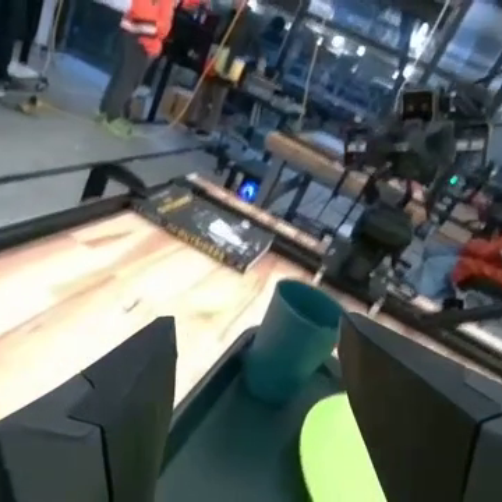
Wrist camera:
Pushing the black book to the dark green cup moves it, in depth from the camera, closer
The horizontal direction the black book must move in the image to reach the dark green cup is right.
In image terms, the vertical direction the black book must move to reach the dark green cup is down.
